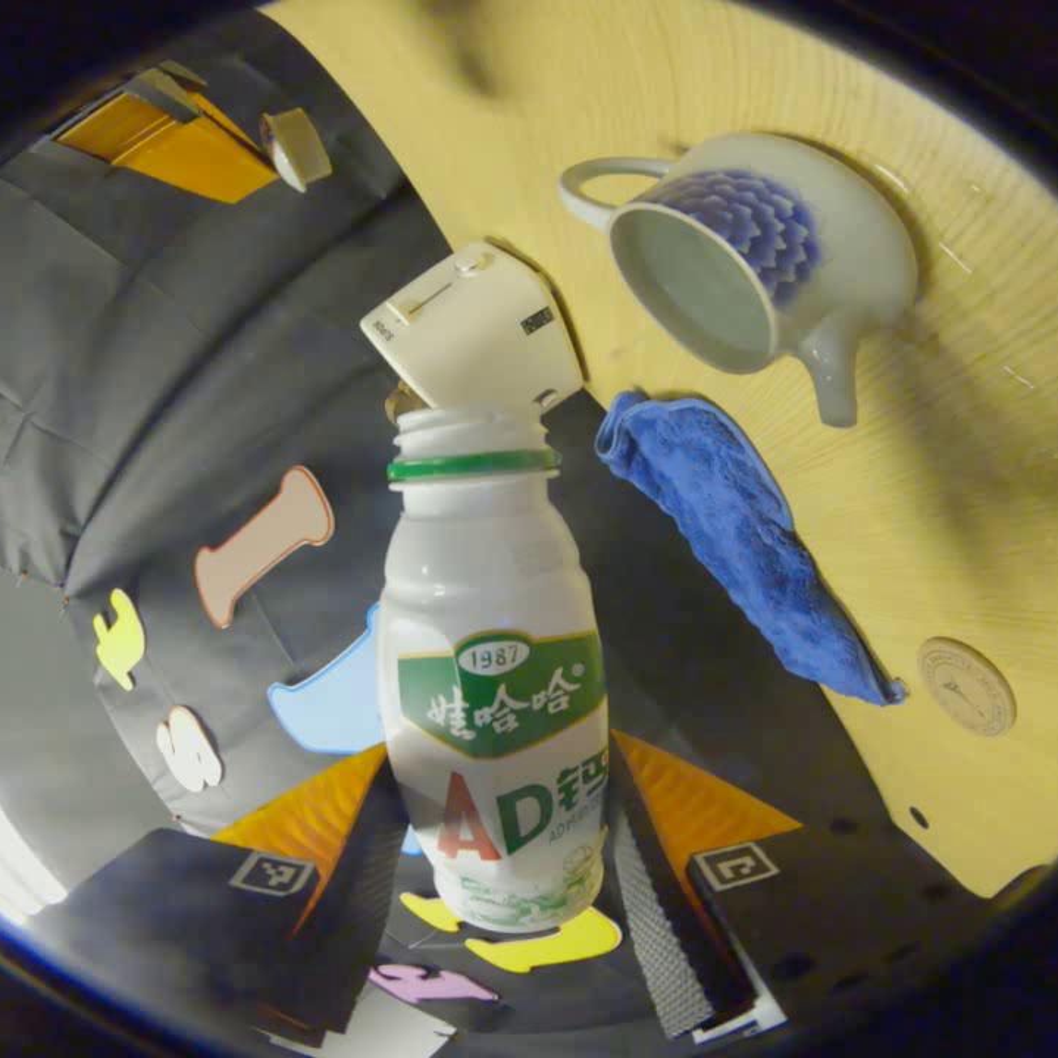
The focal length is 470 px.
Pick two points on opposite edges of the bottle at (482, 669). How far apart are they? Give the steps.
Actual size ≈ 5.3 cm
Edge pixels: (377, 683), (601, 655)
Size in pixels = sqrt((601 - 377)^2 + (683 - 655)^2) = 226 px
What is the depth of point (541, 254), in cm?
31.8
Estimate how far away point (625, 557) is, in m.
0.56
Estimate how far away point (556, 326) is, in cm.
41.2
